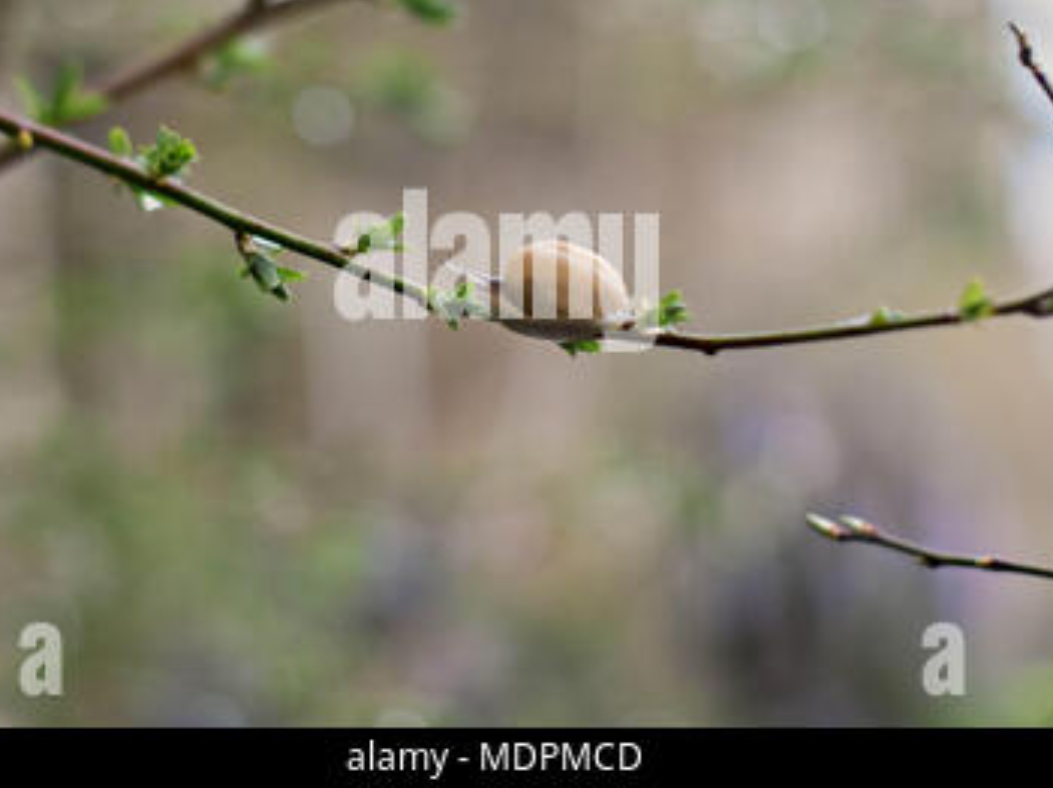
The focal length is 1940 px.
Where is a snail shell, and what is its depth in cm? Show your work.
Location: (561, 293)
Edge pixels: (500, 284), (630, 302)
Span in pixels = √((630 − 500)² + (302 − 284)²) = 131 px
True span ≈ 1.8 cm
Depth = focal length × true span / span in pixels = 1940 × 1.8 / 131 = 26.7 cm
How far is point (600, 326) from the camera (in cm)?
26.5
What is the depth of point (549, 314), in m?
0.264
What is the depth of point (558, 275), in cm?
26.5
